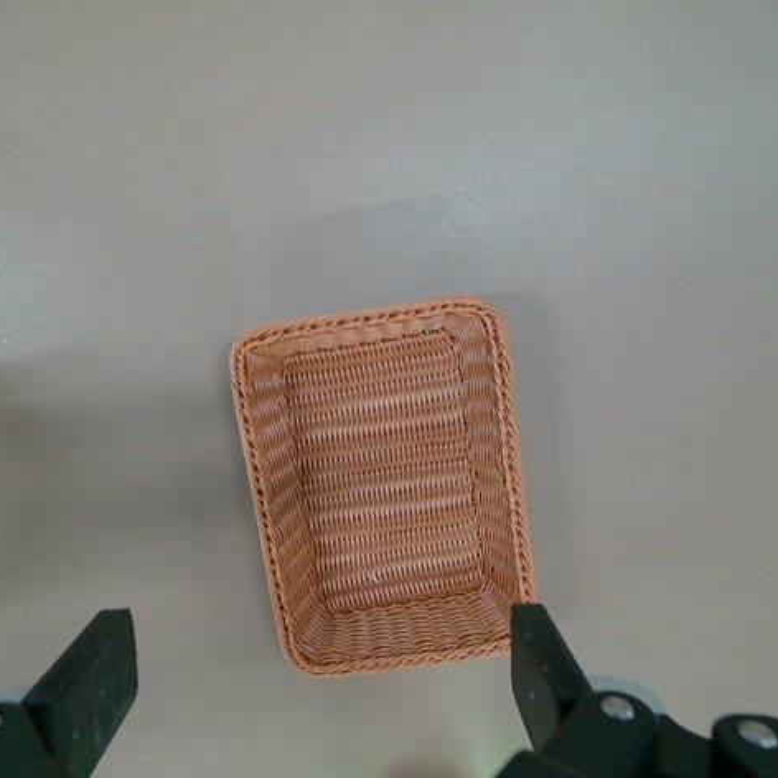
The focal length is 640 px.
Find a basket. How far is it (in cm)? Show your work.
Location: (379, 419)
Endpoints: (362, 312), (415, 664)
Size in pixels = sqrt((415 - 362)**2 + (664 - 312)**2) = 356 px
True size ~ 33.6 cm
Depth = focal length * true size / size in pixels = 640 * 33.6 / 356 = 60.4 cm
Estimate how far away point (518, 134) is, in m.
0.577
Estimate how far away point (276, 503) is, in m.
0.604
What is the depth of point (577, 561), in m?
0.647
